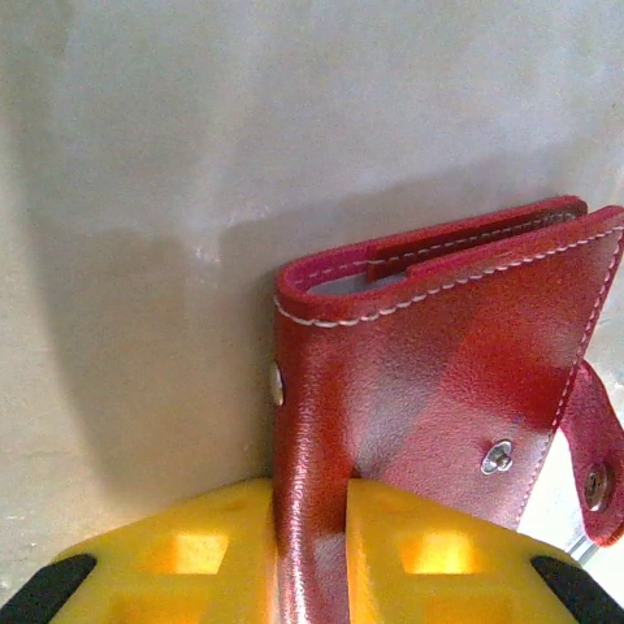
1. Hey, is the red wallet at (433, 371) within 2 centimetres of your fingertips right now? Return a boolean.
false
